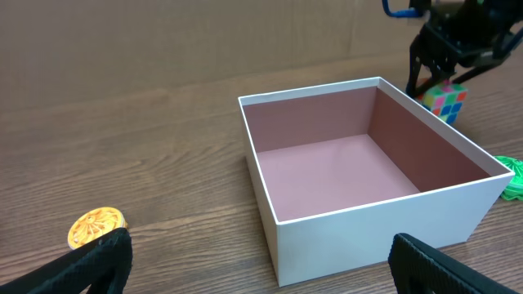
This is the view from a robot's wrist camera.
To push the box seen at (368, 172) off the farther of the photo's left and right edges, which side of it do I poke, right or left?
Right
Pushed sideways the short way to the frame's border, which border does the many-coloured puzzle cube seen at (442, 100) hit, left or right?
Right
